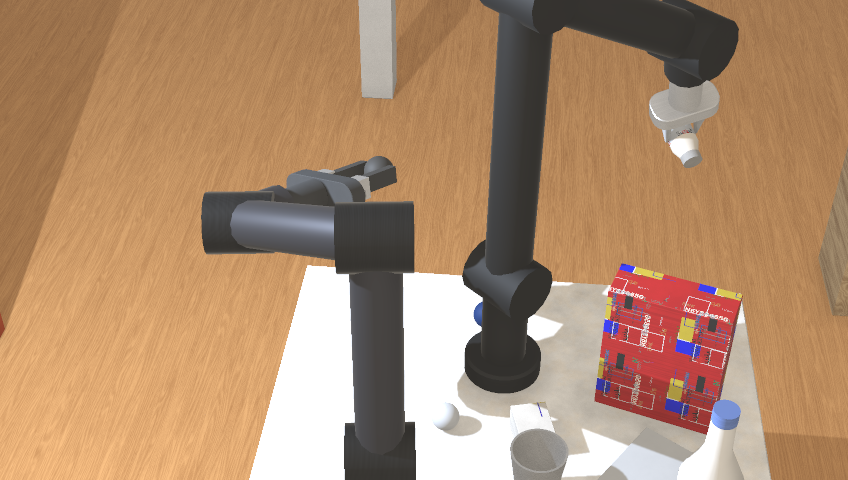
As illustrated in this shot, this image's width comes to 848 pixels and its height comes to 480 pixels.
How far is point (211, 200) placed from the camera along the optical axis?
4.986ft

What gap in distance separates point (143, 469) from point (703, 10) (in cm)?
155.5

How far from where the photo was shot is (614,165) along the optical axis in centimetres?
342.1

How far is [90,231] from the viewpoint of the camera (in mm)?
3180

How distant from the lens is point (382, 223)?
130.4 centimetres

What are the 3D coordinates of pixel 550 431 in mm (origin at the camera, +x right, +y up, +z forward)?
(167, -253, 1606)

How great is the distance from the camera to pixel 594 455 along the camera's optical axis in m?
1.687

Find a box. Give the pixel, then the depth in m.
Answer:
(665,347), 1.652 m

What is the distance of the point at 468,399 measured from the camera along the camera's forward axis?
69.68 inches

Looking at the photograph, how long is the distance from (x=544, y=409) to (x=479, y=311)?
8.87 inches

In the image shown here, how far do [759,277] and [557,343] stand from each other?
134.0 cm

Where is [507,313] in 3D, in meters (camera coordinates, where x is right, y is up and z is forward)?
(0.115, -0.101, 1.674)

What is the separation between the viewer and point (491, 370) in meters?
1.767

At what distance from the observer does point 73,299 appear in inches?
116.92

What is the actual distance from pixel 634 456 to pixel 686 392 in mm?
118

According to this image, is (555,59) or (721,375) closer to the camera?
(721,375)

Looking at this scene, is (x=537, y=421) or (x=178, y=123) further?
(x=178, y=123)

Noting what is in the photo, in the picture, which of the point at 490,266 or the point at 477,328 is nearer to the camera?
the point at 490,266
